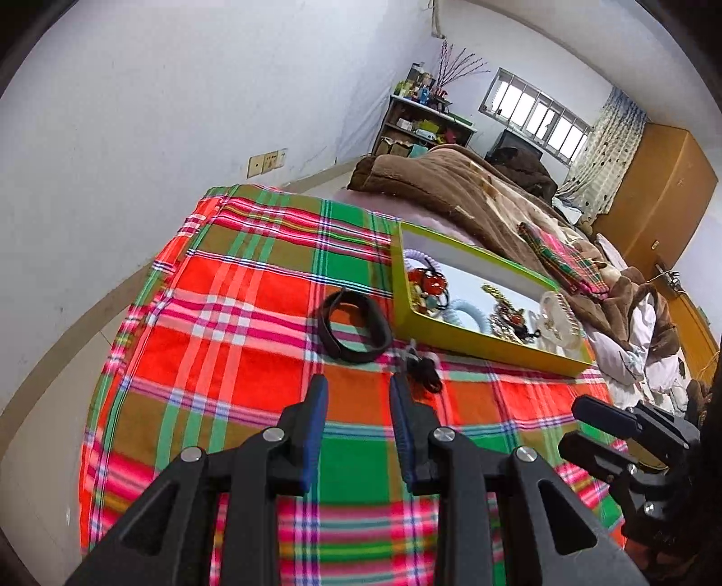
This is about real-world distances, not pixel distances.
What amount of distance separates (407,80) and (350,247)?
238.7 cm

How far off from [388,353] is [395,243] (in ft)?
0.435

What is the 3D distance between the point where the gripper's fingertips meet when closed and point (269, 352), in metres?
0.080

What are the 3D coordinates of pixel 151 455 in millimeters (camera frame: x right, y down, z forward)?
(-116, 82, 109)

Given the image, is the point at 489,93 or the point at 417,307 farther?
the point at 489,93

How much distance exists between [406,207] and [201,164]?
27.39 inches

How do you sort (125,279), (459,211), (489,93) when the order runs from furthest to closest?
(489,93), (125,279), (459,211)

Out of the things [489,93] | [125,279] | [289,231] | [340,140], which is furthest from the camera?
[489,93]

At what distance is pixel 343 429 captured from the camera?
16.5 cm

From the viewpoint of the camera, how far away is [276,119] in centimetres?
89.1

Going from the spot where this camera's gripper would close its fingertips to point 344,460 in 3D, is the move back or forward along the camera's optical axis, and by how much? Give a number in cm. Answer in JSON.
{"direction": "forward", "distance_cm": 2.1}

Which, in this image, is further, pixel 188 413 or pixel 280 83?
pixel 280 83

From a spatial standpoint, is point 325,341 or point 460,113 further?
point 460,113

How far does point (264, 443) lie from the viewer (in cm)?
7.3

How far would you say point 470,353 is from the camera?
0.780 feet

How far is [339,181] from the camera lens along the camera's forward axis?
1.656 m

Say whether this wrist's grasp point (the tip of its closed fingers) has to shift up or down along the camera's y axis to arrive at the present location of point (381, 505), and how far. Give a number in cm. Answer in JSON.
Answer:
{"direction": "down", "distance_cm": 8.2}

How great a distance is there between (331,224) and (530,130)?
2.695m

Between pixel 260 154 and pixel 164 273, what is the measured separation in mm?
986

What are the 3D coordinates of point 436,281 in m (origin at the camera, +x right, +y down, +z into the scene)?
(0.079, -0.028, 0.265)

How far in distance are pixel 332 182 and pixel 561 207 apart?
6.645 ft

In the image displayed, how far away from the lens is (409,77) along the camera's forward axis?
1723 mm

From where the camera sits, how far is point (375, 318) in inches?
8.65

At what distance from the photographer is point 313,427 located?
86 millimetres

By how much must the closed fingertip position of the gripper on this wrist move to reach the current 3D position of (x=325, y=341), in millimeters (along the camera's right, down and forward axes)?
(-22, -13, 68)

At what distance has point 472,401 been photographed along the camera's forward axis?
20.8cm

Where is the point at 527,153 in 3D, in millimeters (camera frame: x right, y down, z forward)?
(1456, -1336, 1736)
